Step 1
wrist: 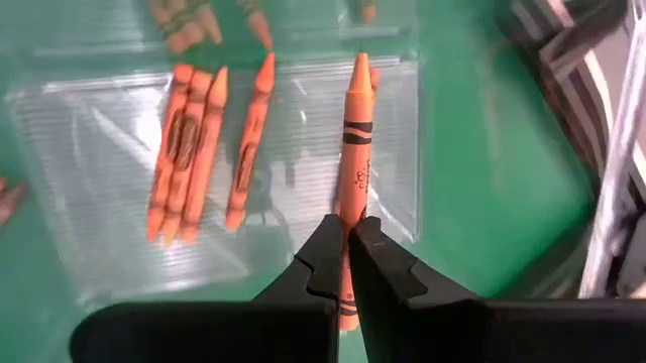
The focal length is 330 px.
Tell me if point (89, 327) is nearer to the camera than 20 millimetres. No.
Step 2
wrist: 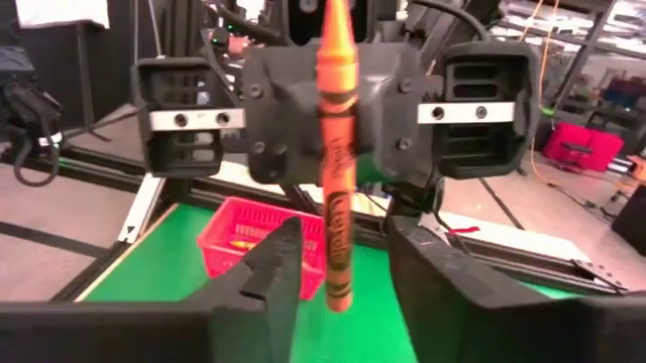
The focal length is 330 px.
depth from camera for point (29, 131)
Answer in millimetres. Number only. 496
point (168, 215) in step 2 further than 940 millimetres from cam No.
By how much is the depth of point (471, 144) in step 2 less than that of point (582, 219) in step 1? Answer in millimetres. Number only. 76
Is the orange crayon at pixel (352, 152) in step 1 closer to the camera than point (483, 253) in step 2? Yes.
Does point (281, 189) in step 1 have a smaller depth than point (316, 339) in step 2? Yes.
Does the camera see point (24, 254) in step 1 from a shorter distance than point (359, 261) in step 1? No.
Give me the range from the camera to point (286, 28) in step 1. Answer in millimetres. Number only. 165
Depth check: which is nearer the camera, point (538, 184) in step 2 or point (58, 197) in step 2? point (58, 197) in step 2
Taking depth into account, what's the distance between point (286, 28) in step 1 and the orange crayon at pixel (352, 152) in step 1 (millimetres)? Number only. 101
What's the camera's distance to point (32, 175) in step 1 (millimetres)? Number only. 160
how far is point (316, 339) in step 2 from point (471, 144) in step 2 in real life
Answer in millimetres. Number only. 271
